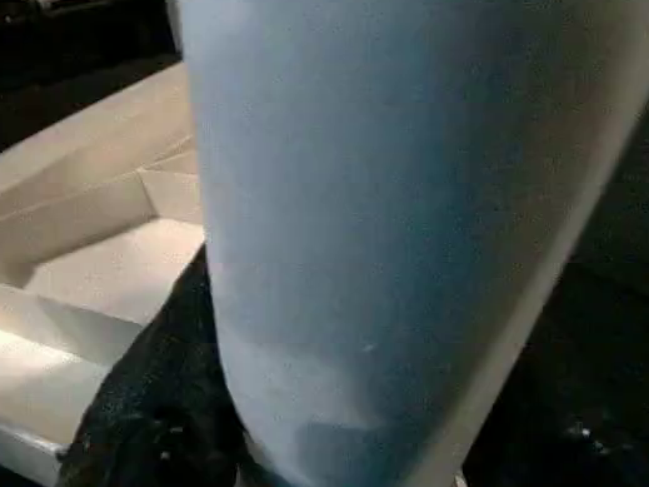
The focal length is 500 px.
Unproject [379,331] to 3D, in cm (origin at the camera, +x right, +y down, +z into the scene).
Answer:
(0.6, 1.0, 5.6)

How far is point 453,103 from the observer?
0.134ft

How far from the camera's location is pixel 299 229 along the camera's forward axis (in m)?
0.05

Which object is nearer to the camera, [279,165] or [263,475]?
[279,165]

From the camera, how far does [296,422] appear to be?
0.226 feet

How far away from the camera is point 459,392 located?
0.07 m

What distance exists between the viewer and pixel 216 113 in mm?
49

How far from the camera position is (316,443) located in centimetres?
7.0

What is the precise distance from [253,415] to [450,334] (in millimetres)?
33

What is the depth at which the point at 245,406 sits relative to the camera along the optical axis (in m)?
0.07

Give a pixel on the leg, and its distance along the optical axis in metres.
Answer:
(403,210), 0.047 metres

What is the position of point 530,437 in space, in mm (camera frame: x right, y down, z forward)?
(29, 28, 72)

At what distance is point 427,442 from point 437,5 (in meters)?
0.06

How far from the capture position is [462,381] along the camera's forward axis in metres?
0.06

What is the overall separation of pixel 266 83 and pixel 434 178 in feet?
0.06

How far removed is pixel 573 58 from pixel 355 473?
0.06 meters
